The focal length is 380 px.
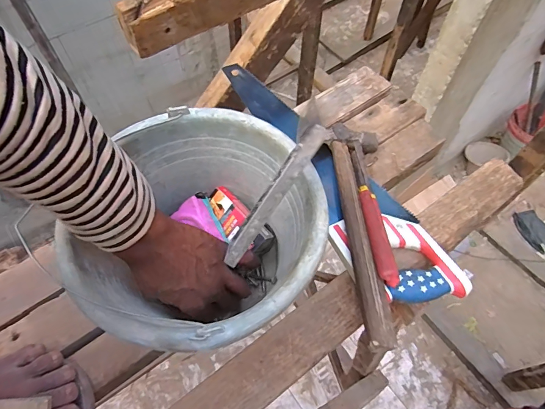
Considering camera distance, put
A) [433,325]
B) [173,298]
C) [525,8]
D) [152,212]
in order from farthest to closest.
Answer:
[433,325] → [525,8] → [173,298] → [152,212]

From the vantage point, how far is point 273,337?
443 mm

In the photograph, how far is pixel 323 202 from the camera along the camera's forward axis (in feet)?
1.19

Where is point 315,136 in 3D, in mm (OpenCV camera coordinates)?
(34, -54, 299)

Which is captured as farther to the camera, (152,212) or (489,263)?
(489,263)

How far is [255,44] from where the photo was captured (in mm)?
738

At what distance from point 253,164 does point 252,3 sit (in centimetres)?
20.2

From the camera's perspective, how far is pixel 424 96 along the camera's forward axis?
1.45 meters

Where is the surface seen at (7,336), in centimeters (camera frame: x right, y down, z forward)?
(-31.0, 15.5, 44.9)

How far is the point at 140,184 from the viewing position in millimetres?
325

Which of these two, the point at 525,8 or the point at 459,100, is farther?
the point at 459,100

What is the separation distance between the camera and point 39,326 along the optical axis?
45.6 centimetres

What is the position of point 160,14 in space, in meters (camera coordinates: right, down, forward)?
(-0.117, -0.199, 0.393)

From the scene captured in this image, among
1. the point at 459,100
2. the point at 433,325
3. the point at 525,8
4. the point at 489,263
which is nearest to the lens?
the point at 525,8

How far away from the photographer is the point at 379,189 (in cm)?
53.1

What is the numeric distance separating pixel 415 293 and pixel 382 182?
0.18m

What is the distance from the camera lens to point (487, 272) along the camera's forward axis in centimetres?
200.7

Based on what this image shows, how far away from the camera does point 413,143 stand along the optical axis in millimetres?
589

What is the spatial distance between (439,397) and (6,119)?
1998 mm

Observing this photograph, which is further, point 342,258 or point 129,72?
point 129,72

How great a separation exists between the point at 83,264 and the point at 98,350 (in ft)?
0.53

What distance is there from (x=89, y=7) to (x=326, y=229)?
1926 mm

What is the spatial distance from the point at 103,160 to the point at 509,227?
234.6cm
